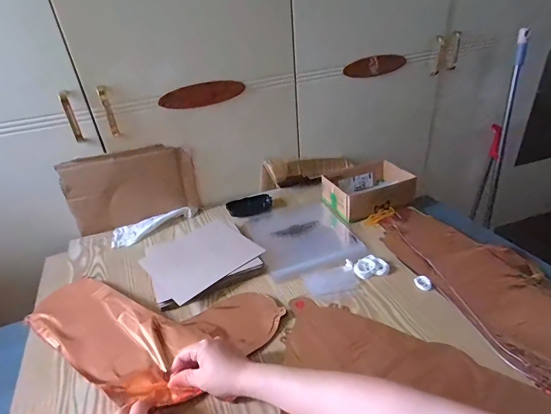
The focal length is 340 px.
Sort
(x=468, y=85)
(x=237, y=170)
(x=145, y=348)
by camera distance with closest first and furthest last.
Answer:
(x=145, y=348), (x=237, y=170), (x=468, y=85)

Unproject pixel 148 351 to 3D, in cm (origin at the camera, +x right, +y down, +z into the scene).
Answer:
(-18.9, 21.5, 50.7)

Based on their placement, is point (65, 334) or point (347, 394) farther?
point (65, 334)

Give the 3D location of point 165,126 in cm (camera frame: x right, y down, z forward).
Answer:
(-25.0, -18.3, 77.1)

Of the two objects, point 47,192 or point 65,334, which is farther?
point 47,192

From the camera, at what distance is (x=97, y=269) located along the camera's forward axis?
27.29 inches

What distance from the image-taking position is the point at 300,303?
58.0 centimetres

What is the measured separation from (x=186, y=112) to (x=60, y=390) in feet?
1.861

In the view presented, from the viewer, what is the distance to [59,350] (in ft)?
1.727

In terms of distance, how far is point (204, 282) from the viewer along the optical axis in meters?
0.627

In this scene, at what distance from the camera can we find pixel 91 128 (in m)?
0.700

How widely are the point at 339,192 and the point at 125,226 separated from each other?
508mm

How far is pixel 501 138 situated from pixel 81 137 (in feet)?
4.480

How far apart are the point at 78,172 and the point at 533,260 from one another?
0.934 metres

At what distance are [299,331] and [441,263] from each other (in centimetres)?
30.4

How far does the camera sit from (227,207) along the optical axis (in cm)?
83.4

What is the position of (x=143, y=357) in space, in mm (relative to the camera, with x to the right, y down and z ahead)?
(-194, 221, 498)

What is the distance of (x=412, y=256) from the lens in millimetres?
661

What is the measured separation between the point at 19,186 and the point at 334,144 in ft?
2.606

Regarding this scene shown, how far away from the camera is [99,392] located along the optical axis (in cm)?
46.5

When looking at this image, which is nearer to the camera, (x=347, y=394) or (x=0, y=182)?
(x=347, y=394)

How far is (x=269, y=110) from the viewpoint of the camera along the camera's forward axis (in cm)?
87.3

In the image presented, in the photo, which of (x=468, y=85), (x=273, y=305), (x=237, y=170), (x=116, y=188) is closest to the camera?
(x=273, y=305)
